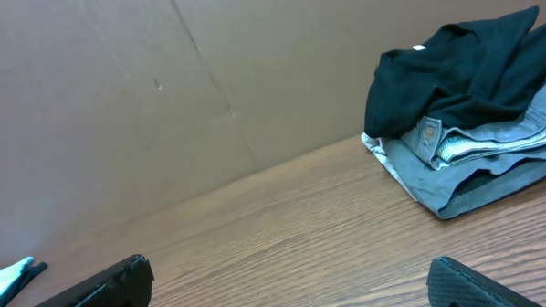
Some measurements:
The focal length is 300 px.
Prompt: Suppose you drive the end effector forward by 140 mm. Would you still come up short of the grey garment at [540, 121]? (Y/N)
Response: Y

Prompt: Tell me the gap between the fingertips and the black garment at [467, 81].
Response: 15 in

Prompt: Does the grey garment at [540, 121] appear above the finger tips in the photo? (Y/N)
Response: Y

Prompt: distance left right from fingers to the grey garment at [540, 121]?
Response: 11 in to the right

